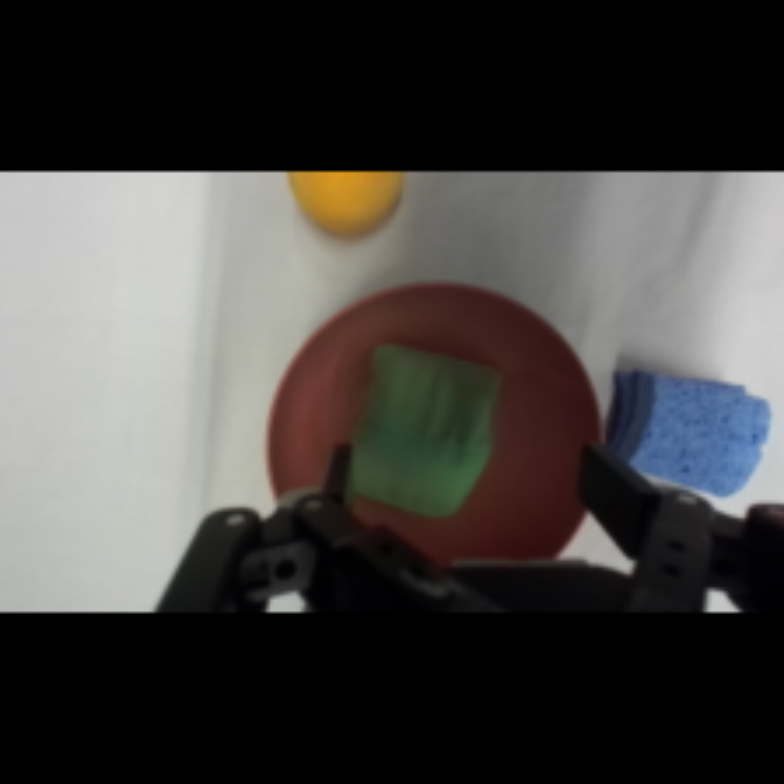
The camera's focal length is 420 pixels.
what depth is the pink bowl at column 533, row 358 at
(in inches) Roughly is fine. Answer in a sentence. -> The depth of the pink bowl at column 533, row 358 is 9 in.
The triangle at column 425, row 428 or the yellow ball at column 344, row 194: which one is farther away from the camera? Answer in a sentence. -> Between the triangle at column 425, row 428 and the yellow ball at column 344, row 194, the object deeper in the scene is the triangle.
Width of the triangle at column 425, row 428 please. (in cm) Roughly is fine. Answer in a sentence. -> The estimated width of the triangle at column 425, row 428 is 8 cm.
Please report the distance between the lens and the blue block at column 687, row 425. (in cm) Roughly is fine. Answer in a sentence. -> The blue block at column 687, row 425 appears at a camera distance of 24 cm.
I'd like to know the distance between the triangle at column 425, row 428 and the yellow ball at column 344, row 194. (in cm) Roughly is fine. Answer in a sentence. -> The Euclidean distance from the triangle at column 425, row 428 to the yellow ball at column 344, row 194 measures 13 cm.
